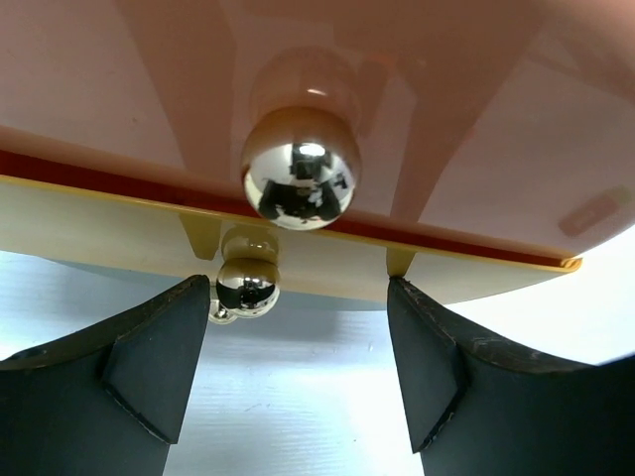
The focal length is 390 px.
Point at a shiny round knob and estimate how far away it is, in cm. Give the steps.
Position in the image: (301, 154)
Opposite edges: (301, 108), (301, 229)
Size in pixels = 229 − 108 = 121 px
Physical size ≈ 2.3 cm
Depth = focal length × physical size ÷ size in pixels = 390 × 2.3 ÷ 121 = 7.4 cm
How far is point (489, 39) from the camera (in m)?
0.061
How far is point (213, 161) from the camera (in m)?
0.093
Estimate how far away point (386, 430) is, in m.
0.274
